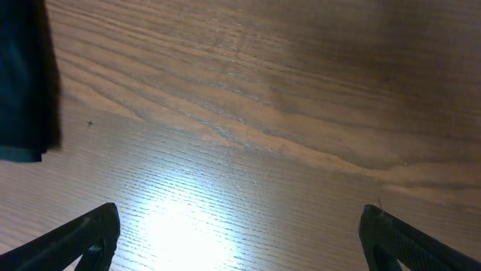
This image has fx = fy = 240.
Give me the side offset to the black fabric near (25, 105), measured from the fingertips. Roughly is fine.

left by 218 mm

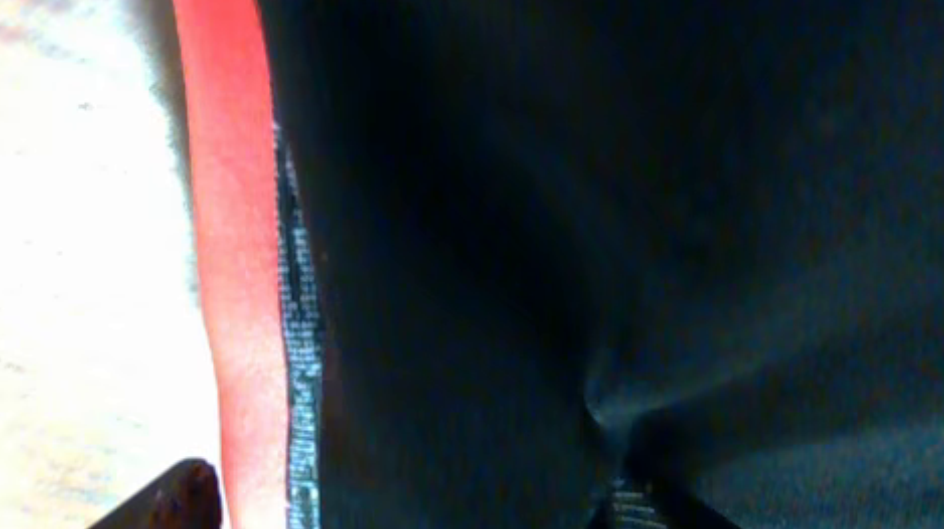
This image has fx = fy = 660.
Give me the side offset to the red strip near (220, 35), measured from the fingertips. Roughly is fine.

left by 21 mm

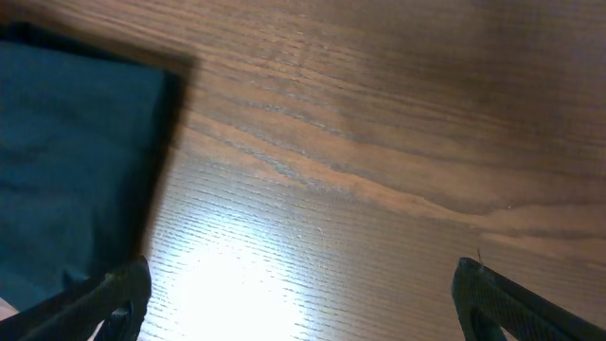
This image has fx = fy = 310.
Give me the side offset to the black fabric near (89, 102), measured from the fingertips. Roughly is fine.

left by 167 mm

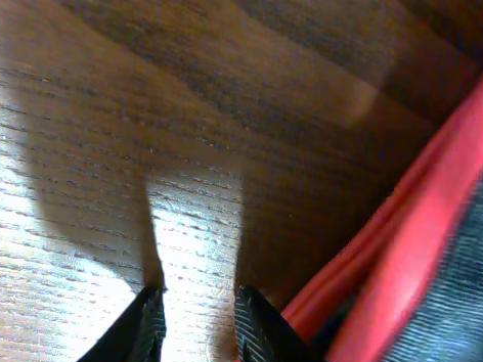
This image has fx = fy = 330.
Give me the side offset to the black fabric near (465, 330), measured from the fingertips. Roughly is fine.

right by 82 mm

